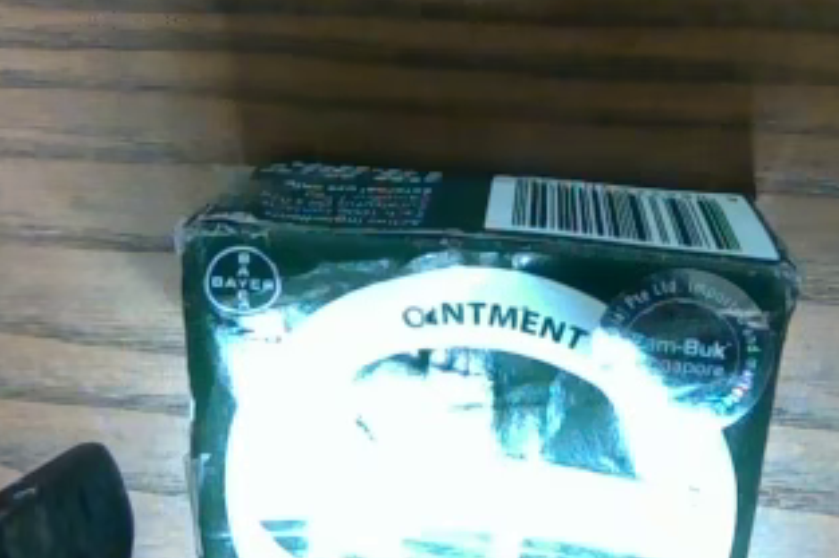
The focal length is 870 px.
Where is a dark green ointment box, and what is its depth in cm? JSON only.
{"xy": [483, 425], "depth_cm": 8.6}
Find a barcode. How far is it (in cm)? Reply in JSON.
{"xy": [617, 207], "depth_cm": 9.9}
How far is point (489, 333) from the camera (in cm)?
8.4
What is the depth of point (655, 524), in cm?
8.9
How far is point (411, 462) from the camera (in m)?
0.09
